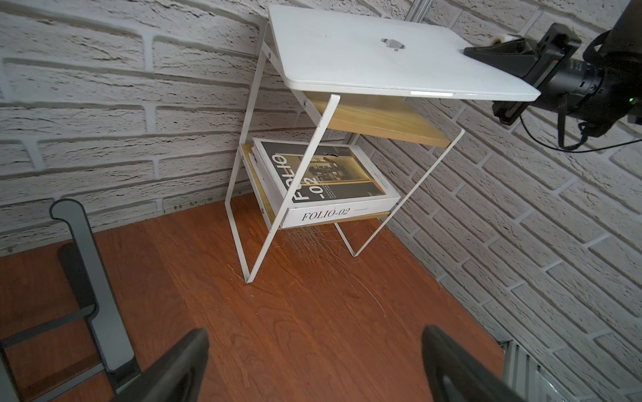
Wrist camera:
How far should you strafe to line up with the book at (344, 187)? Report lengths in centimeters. 5.2 cm to the right.
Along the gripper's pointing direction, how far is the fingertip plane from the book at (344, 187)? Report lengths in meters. 0.321 m.
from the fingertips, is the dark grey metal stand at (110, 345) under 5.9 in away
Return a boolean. False
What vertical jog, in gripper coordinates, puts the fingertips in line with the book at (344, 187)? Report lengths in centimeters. 7.1 cm down.
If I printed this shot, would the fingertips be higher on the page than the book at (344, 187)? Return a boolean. False.
